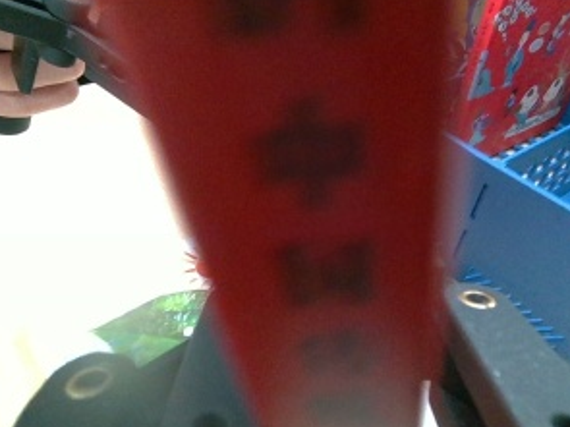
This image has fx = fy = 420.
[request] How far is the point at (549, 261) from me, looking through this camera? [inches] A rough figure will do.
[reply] 8 in from the camera.
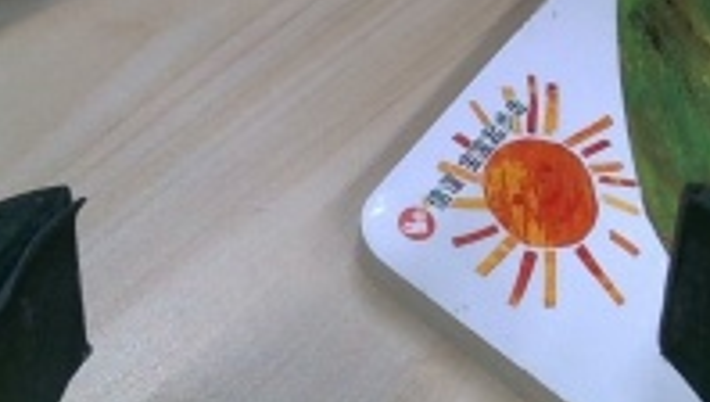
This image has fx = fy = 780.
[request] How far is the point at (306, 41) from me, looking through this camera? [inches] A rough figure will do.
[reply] 7 in from the camera.
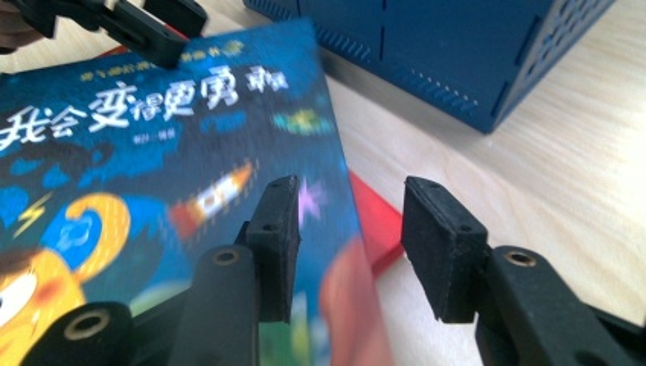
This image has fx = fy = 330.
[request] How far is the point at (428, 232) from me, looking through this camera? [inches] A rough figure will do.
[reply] 3 in from the camera.
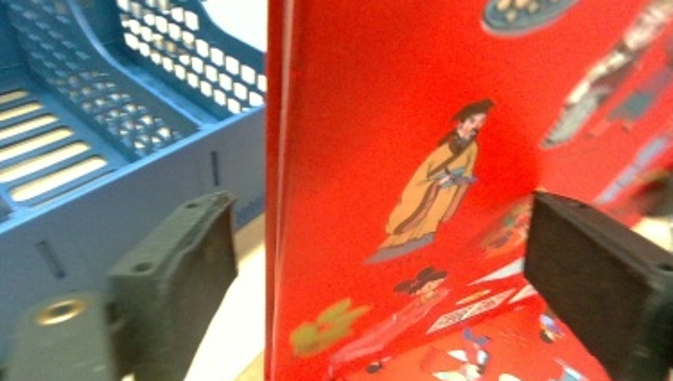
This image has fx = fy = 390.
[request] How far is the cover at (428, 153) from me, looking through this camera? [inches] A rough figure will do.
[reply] 4 in from the camera.
